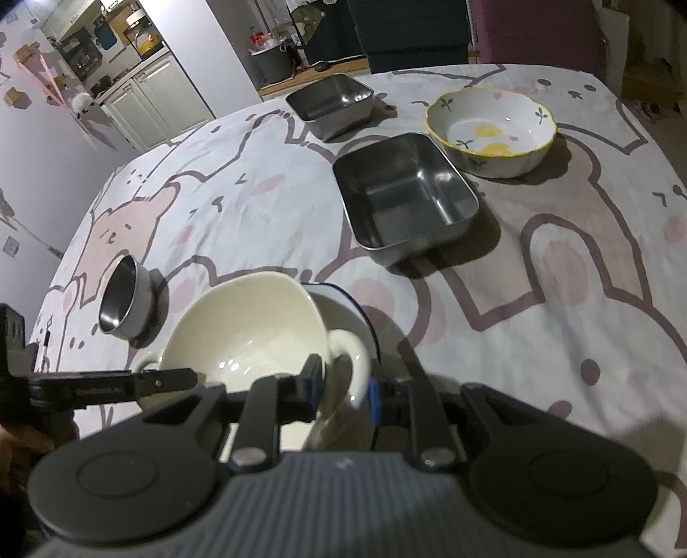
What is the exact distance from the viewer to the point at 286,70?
1783 millimetres

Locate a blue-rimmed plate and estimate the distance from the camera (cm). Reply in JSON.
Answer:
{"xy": [343, 300], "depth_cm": 22.0}

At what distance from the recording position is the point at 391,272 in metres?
0.28

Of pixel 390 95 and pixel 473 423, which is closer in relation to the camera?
pixel 473 423

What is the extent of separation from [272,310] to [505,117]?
13.94 inches

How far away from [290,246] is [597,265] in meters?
0.30

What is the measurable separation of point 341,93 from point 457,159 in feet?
0.89

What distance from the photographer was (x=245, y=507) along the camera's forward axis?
0.04m

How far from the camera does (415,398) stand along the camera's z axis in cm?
8.4

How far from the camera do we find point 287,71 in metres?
1.79

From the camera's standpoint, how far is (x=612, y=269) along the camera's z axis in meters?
0.21

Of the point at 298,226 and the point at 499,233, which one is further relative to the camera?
the point at 298,226

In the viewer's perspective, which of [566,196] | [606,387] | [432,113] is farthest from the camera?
[432,113]

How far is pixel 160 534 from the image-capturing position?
0.105ft

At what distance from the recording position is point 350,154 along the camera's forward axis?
30.6 centimetres

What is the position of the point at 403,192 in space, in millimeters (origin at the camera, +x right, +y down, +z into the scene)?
(62, -103, 319)

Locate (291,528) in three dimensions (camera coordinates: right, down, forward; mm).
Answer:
(-8, 36, 38)

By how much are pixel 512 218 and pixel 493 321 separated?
10.8 centimetres
